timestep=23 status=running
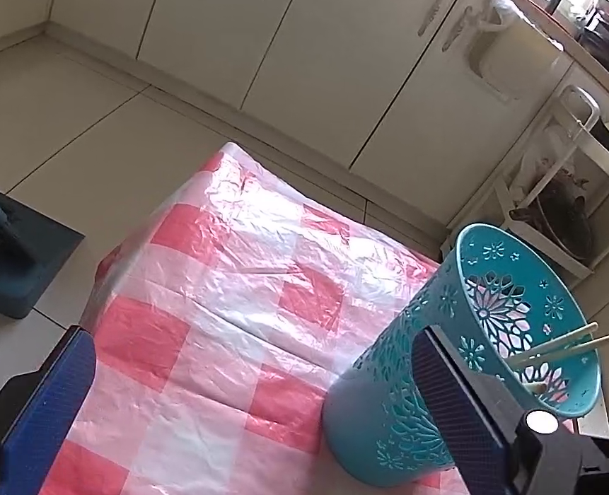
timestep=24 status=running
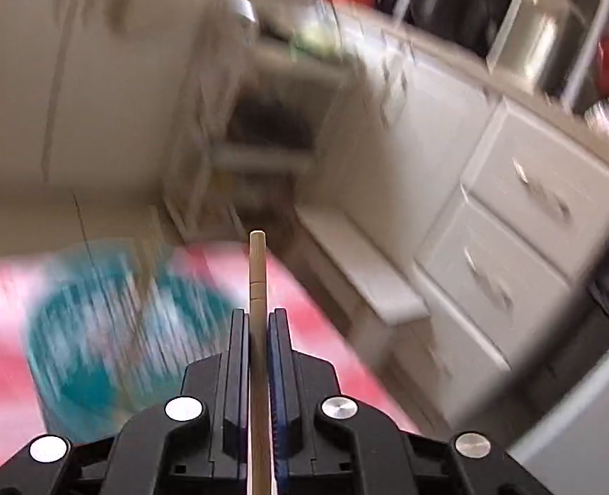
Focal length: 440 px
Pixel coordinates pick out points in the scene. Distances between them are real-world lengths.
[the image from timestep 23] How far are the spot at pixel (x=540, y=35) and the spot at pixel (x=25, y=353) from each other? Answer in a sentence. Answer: The distance of the spot at pixel (x=540, y=35) from the spot at pixel (x=25, y=353) is about 1213 mm.
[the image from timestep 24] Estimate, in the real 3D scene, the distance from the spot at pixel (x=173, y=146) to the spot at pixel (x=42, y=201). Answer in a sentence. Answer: distance from the spot at pixel (x=173, y=146) to the spot at pixel (x=42, y=201) is roughly 437 mm
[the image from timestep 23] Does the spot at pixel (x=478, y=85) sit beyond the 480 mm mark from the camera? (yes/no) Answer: yes
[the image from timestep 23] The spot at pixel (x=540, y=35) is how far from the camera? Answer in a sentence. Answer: The spot at pixel (x=540, y=35) sits 812 mm from the camera.
